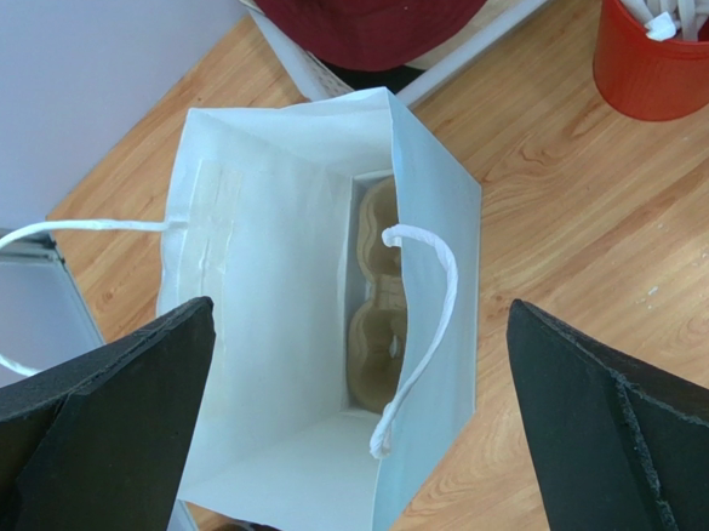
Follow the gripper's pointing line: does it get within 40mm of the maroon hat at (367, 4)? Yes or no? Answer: no
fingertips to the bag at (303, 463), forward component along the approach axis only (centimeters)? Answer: 2.2cm
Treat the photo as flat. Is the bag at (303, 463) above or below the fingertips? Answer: below
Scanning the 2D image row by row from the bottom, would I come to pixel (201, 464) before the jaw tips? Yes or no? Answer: yes
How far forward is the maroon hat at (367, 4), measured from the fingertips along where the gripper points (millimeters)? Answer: 299mm
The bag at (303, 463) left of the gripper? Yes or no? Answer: yes
